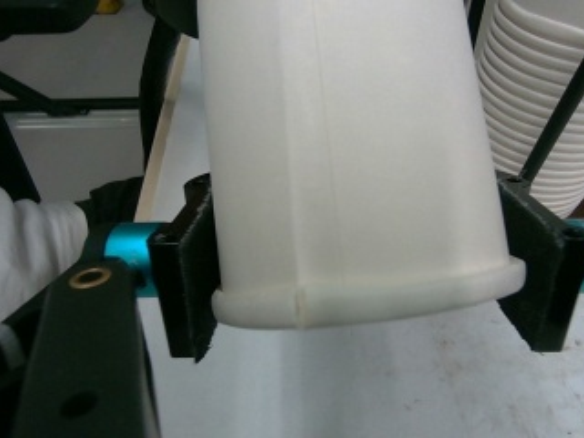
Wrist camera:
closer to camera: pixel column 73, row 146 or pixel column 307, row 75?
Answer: pixel column 307, row 75
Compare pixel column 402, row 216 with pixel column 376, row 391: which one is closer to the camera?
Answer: pixel column 402, row 216
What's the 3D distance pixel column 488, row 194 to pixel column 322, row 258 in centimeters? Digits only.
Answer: 3.4
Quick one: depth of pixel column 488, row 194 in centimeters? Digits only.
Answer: 7.2
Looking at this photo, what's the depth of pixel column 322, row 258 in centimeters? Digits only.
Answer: 6.9
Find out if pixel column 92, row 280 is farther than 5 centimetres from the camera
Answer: Yep
